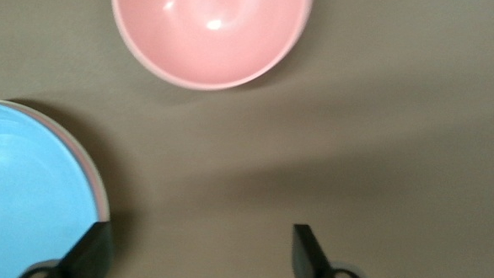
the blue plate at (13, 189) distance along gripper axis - 5.1 inches.
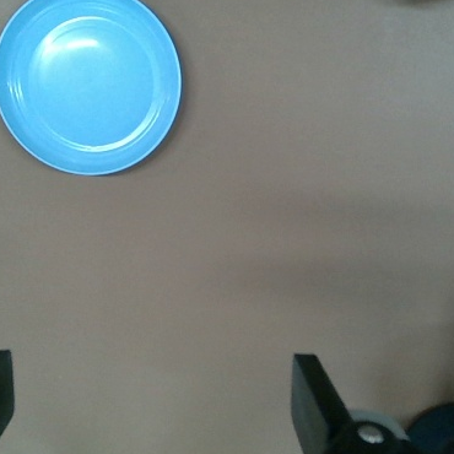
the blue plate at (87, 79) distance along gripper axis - 14.7 inches.
